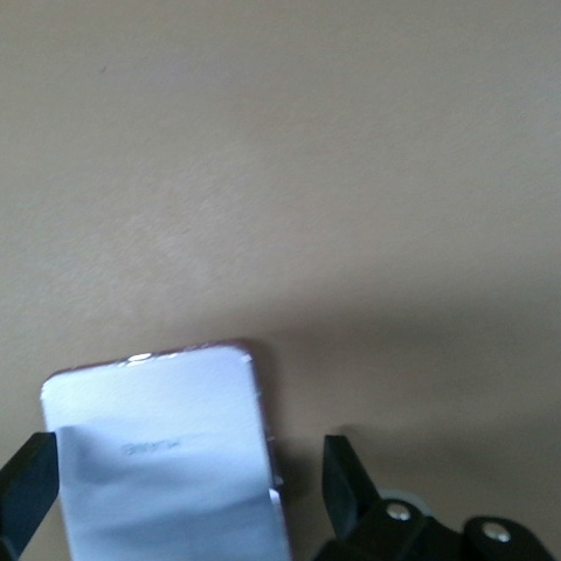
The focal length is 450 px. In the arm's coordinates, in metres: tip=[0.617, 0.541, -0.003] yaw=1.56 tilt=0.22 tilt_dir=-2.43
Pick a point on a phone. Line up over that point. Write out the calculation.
Phone: pixel (165, 449)
Where the gripper would land: (195, 446)
Offset right in the image ≈ -0.007 m
Offset up in the image ≈ 0.004 m
Image right, in the arm's axes = (cos(yaw), sin(yaw)) = (cos(1.56), sin(1.56)) = (0.011, 1.000)
Image up, in the arm's axes = (-sin(yaw), cos(yaw)) = (-1.000, 0.011)
Move = offset right × image right + offset up × image up = -0.007 × (0.011, 1.000) + 0.004 × (-1.000, 0.011) = (-0.004, -0.007) m
Goal = tip + move = (0.617, 0.541) + (-0.004, -0.007) = (0.613, 0.534) m
Length of the move = √((-0.004)² + (-0.007)²) = 0.008 m
Lined up to begin with (within 0.02 m)? 0.008 < 0.02, so yes
